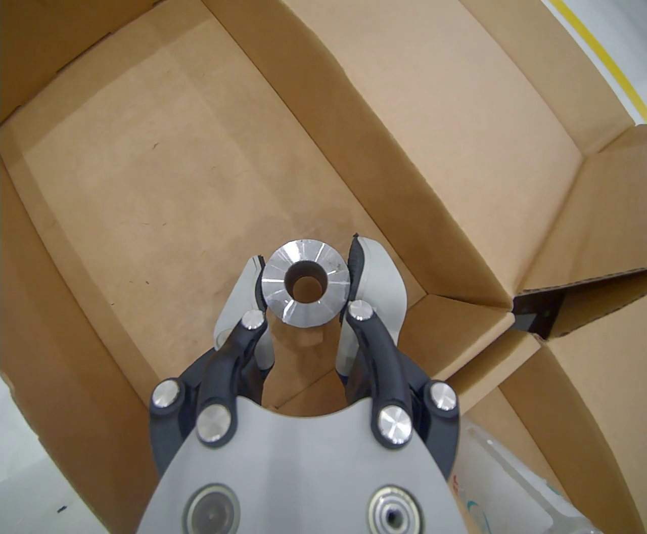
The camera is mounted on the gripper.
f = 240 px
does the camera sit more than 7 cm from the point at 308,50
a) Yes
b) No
a) Yes
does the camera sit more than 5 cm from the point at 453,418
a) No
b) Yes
b) Yes
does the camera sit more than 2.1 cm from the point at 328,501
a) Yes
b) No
a) Yes
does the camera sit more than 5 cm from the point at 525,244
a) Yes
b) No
a) Yes
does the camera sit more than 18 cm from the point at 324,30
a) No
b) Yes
a) No
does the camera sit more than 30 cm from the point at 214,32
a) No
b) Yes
a) No
